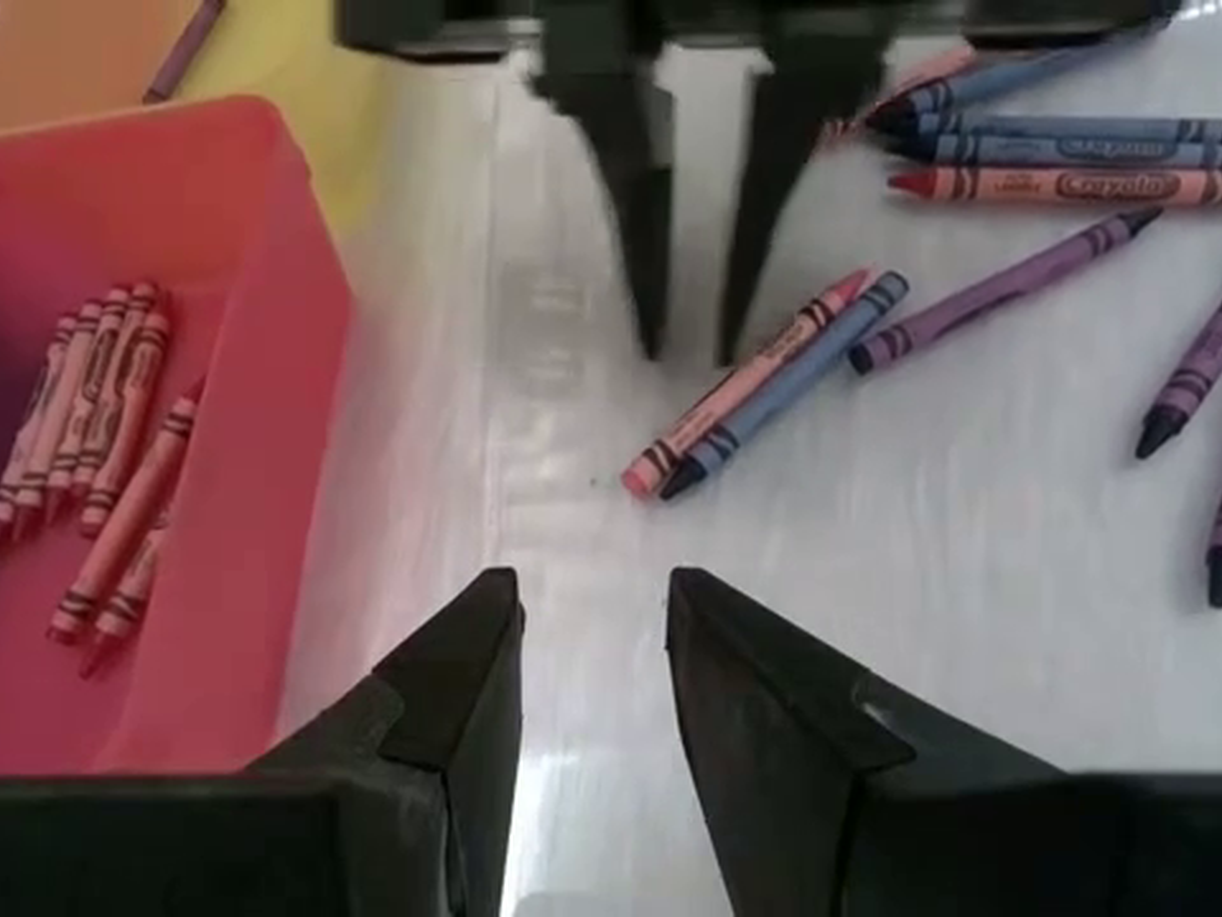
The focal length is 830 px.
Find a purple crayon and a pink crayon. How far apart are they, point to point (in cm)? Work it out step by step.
Purple crayon: at (1045, 268), depth ≈ 22.2 cm
Pink crayon: at (647, 472), depth ≈ 21.9 cm
Offset in the image plane ≈ 12.2 cm
Depth offset = 22.2 - 21.9 = 0.3 cm
Straight-line distance = √(offset in the image plane² + depth offset²) = √(12.2² + 0.3²) = 12.2 cm
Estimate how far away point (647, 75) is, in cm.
19.0
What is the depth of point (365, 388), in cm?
26.0
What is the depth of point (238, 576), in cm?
19.6
